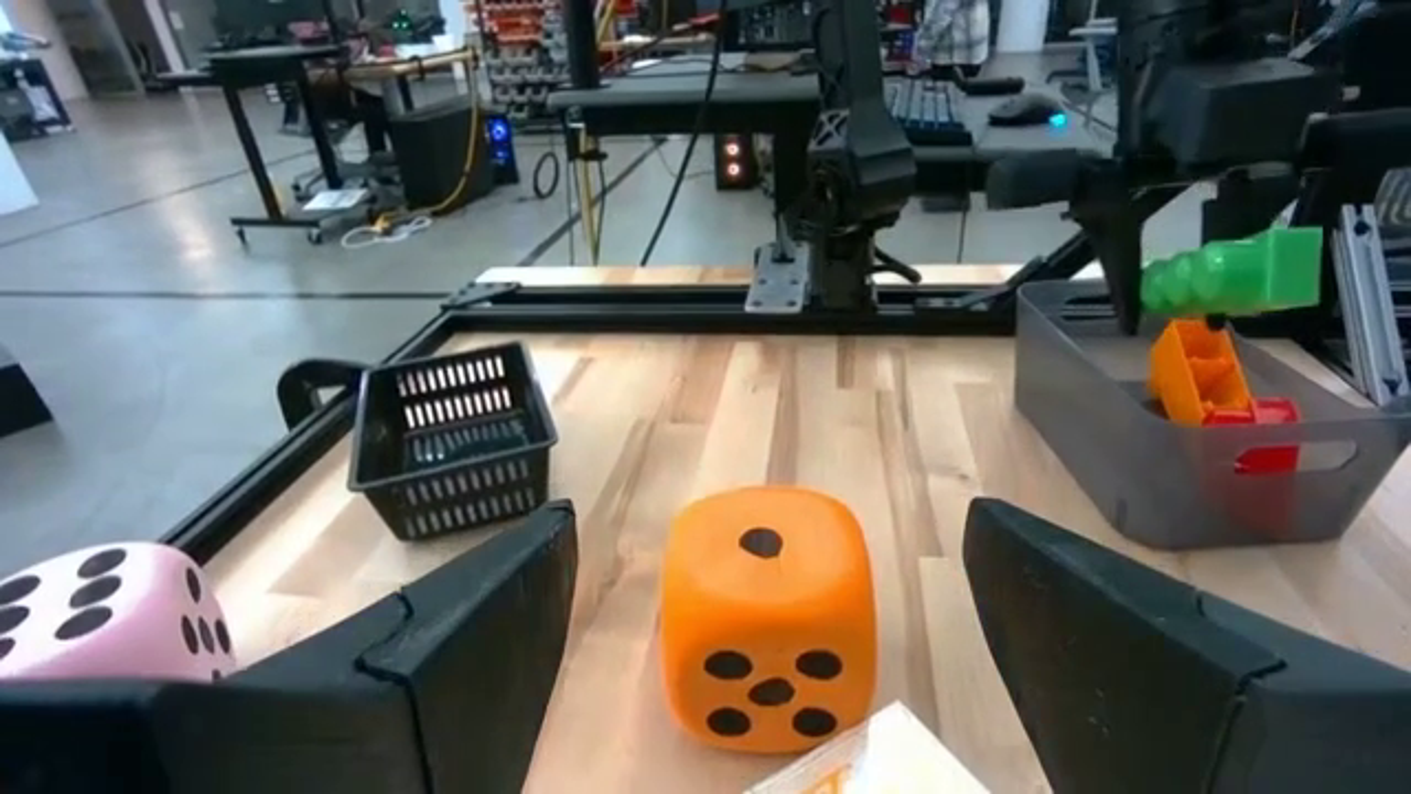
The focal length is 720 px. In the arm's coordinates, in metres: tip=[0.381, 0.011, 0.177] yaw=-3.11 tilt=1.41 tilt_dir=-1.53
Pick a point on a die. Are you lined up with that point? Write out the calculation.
Die: pixel (766, 572)
Where the gripper would land if lowered straight down: below the picture
Gap right in the picture ≈ 0.002 m
Gap up in the picture ≈ 0.115 m
Picture right, in the arm's axes = (cos(yaw), sin(yaw)) = (cos(-3.11), sin(-3.11)) = (-1.000, -0.032)
Picture up, in the arm's axes = (-sin(yaw), cos(yaw)) = (0.032, -1.000)
Move = gap right × picture right + gap up × picture up = 0.002 × (-1.000, -0.032) + 0.115 × (0.032, -1.000) = (0.002, -0.115) m
Goal = tip + move = (0.381, 0.011) + (0.002, -0.115) = (0.383, -0.104) m
Distance to move = √(0.002² + (-0.115)²) = 0.115 m
Lined up (within 0.02 m)? 0.115 ≥ 0.02, so no
